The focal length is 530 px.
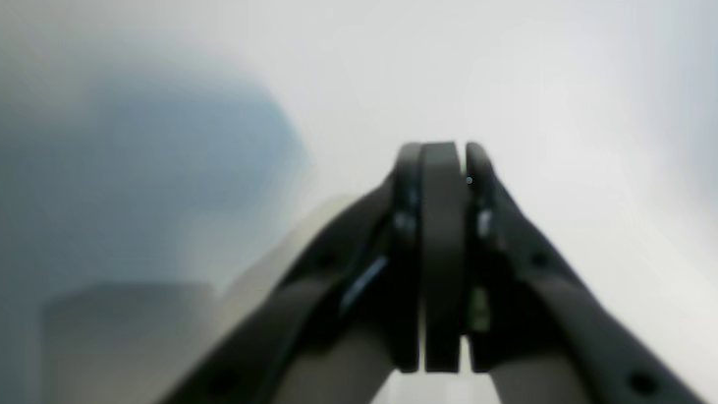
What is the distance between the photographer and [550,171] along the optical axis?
156mm

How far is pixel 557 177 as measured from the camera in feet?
0.512

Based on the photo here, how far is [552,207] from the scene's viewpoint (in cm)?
15.6

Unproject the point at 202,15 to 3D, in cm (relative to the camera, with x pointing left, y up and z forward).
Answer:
(4.6, 5.6, 17.0)

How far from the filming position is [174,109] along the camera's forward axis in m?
0.172

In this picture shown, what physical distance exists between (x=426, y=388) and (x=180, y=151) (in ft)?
0.343

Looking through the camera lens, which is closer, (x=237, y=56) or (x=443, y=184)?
(x=443, y=184)

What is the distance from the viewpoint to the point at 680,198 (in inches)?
5.95

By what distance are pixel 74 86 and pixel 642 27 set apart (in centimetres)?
17.4

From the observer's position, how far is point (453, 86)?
160mm

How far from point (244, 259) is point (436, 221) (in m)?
0.091

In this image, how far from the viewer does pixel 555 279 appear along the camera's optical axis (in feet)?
0.255

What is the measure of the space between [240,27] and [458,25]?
0.066 meters

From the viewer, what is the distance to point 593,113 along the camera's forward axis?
0.154 metres

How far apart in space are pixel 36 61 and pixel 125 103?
0.030 meters

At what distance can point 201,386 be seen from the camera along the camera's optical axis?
67mm

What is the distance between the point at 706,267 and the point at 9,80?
0.221 meters

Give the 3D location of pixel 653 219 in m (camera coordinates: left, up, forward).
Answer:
(-0.090, -0.005, 0.152)

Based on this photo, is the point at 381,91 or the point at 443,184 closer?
the point at 443,184

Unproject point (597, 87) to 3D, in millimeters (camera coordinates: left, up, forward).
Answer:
(-73, 35, 154)
